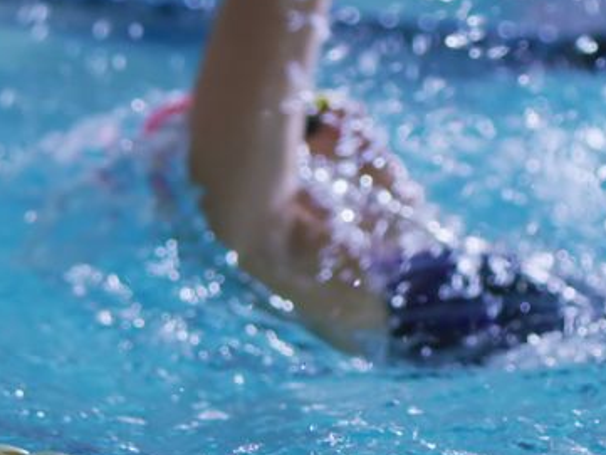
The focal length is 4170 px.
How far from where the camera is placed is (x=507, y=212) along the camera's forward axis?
649 cm

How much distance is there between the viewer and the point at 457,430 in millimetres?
4252

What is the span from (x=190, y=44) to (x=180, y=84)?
672 millimetres

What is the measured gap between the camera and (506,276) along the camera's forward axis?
196 inches

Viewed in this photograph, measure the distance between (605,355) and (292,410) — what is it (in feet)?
1.46

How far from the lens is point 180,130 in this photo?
507 centimetres

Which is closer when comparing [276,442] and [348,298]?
[276,442]

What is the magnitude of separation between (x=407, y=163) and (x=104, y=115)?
82 cm

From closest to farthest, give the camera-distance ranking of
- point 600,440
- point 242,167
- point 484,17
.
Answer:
1. point 600,440
2. point 242,167
3. point 484,17

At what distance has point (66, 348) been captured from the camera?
16.7 feet

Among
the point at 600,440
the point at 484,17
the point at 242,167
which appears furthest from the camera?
the point at 484,17

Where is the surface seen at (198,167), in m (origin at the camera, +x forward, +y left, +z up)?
(4.97, 0.12, 0.07)

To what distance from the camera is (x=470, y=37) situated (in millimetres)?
8416

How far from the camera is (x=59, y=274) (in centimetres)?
559

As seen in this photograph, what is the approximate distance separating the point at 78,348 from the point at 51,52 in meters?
3.57

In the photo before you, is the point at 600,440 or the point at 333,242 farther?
the point at 333,242

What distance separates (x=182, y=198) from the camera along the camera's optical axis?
507cm

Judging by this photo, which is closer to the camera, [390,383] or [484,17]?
[390,383]

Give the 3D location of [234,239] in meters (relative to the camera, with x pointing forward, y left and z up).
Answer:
(5.04, 0.08, -0.01)

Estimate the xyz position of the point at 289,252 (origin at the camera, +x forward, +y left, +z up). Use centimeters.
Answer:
(502, 2, -3)

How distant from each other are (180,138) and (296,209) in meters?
0.17

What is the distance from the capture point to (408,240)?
5.13 metres

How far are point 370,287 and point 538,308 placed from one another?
0.67ft
